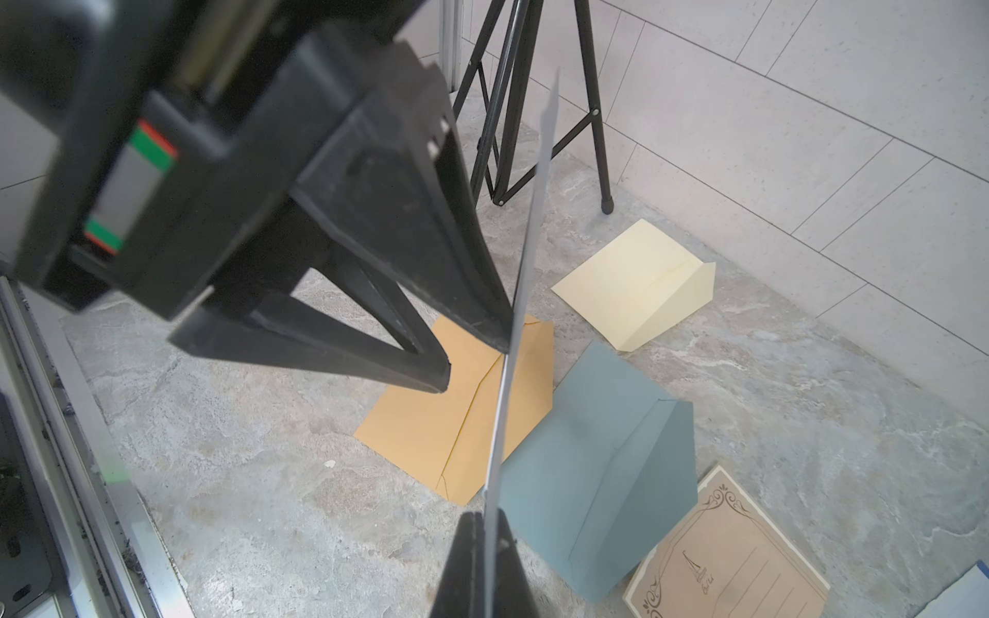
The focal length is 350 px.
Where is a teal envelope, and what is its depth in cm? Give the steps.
Position in the image: (599, 477)
Opposite edges: (542, 557), (666, 392)
Size in pixels = √((666 - 542)² + (557 - 392)²) = 206 px
True size ≈ 21.9 cm
Depth = focal length × true size / size in pixels = 350 × 21.9 / 206 = 37.2 cm
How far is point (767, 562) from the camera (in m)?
0.321
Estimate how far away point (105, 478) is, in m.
0.301
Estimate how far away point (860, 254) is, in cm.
41.6
